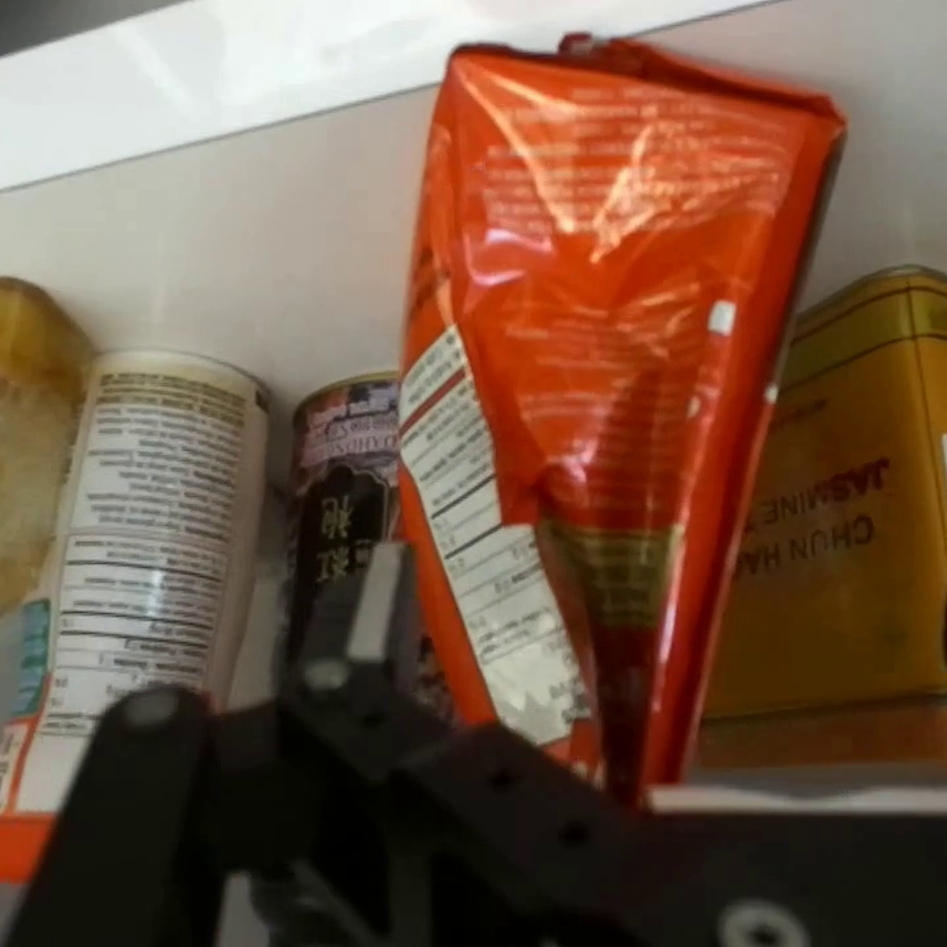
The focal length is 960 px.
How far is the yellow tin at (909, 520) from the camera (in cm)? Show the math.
True size: about 9.5 cm
Edge pixels: (861, 281), (945, 696)
Apparent size = sqrt((945 - 861)^2 + (696 - 281)^2) = 423 px
Depth = focal length * true size / apparent size = 960 * 9.5 / 423 = 21.6 cm
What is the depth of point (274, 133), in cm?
18.7
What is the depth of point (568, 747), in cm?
15.4
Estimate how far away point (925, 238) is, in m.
0.211
